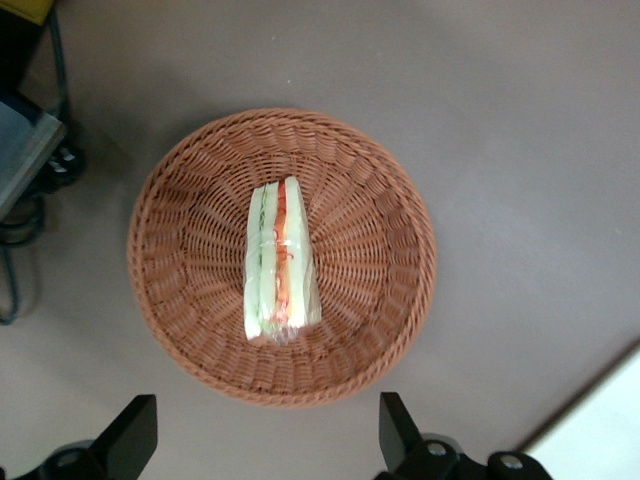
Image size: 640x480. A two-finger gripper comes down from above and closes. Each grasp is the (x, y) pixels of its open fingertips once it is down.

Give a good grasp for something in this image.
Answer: [[233, 295], [318, 274]]

